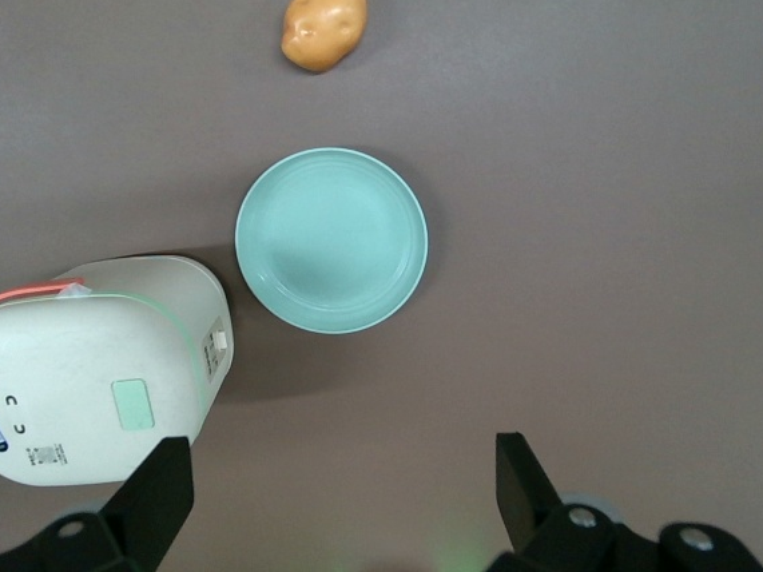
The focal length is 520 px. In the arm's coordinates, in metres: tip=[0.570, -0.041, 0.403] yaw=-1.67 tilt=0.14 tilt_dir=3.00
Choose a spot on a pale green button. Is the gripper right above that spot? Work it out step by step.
Pale green button: at (130, 392)
Where the gripper would land: (375, 199)
Offset right in the image ≈ -0.191 m
Offset up in the image ≈ -0.117 m
Image right, in the arm's axes = (cos(yaw), sin(yaw)) = (cos(-1.67), sin(-1.67)) = (-0.099, -0.995)
Image up, in the arm's axes = (-sin(yaw), cos(yaw)) = (0.995, -0.099)
Move = offset right × image right + offset up × image up = -0.191 × (-0.099, -0.995) + (-0.117) × (0.995, -0.099) = (-0.098, 0.202) m
Target = tip + move = (0.570, -0.041) + (-0.098, 0.202) = (0.472, 0.161) m
Distance to move = √((-0.098)² + 0.202²) = 0.225 m
Lined up (within 0.02 m)? 0.225 ≥ 0.02, so no
